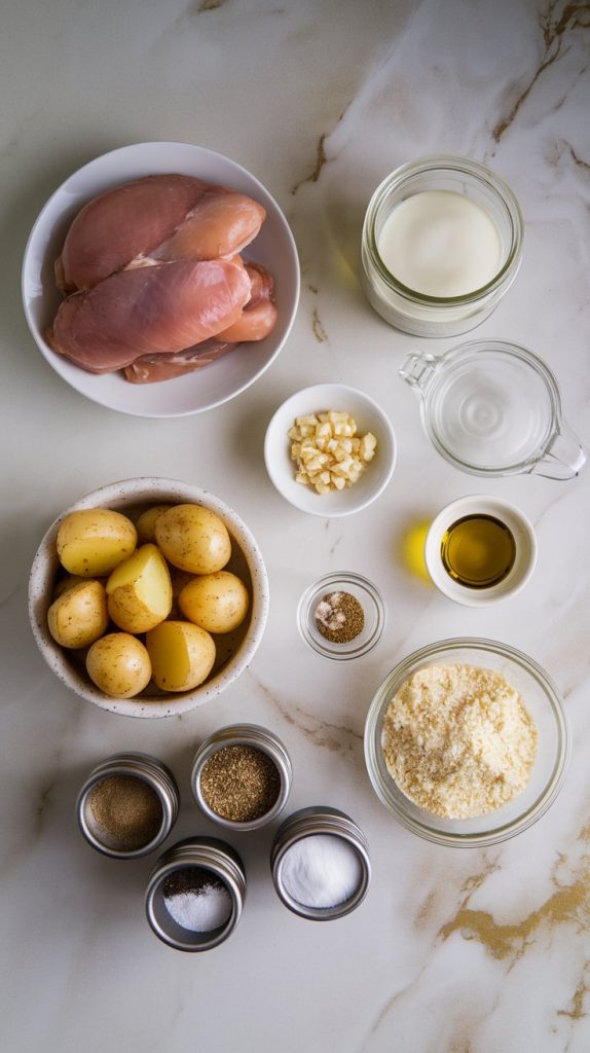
From this vantage point, how far off is the speckled ceramic bowl at [226, 643] (inches)? Answer: around 32 inches
Camera distance of the raw chicken breast at [154, 227] (inches)? Answer: around 32 inches
does the camera sit more than 60 inches from the white ceramic bowl at [260, 250] Answer: no
what depth is the point at [311, 342] at
[inches] Answer: around 35 inches
